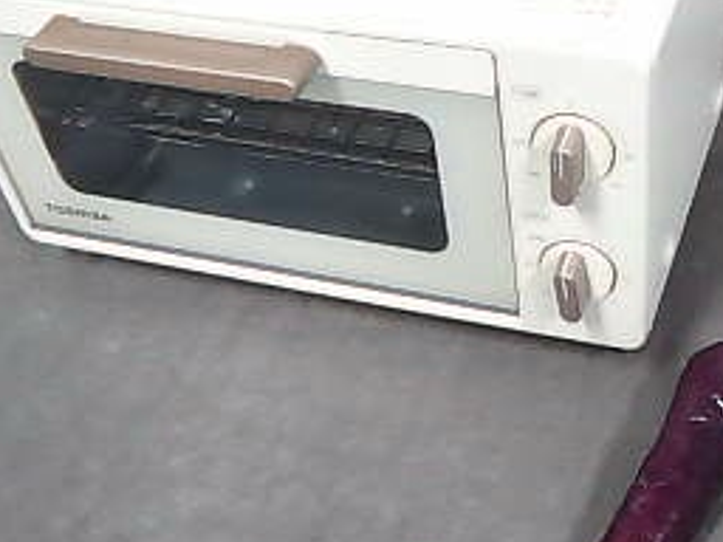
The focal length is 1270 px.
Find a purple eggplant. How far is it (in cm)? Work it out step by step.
Location: (718, 410)
Opposite edges: (636, 477), (707, 512)
Apparent size = √((707 − 636)² + (512 − 477)²) = 79 px
Real size ≈ 3.5 cm
Depth = focal length × real size / apparent size = 1270 × 3.5 / 79 = 56.3 cm
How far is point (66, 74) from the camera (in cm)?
62.2
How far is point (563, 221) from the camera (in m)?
0.572
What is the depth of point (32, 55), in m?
0.578
